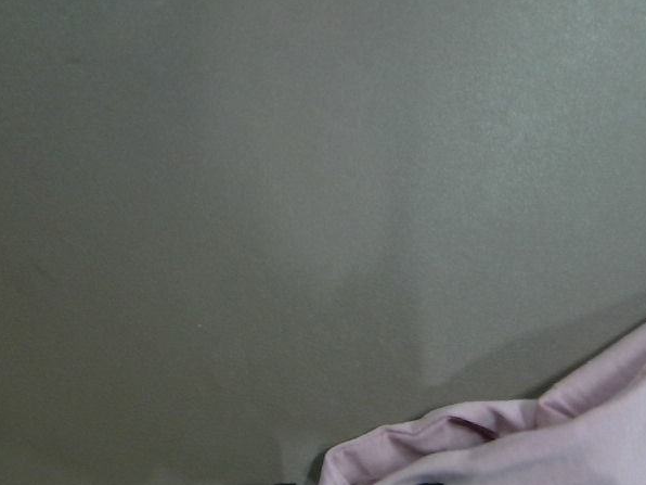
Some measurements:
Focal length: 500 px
Find the distance between the spot at pixel (375, 291) and the camera. Give it in millimetres. Tell me briefly.
I'd estimate 170 mm.
The spot at pixel (373, 242) is how far from the camera? Give it in millimetres. Tell me briefly.
Somewhere near 171 mm.
How far away does the spot at pixel (274, 393) sit from the point where this was shot? Give it in millimetres. Tell me briefly.
The depth is 163 mm.
does the spot at pixel (491, 481) exceed 90 mm in distance from the camera
yes
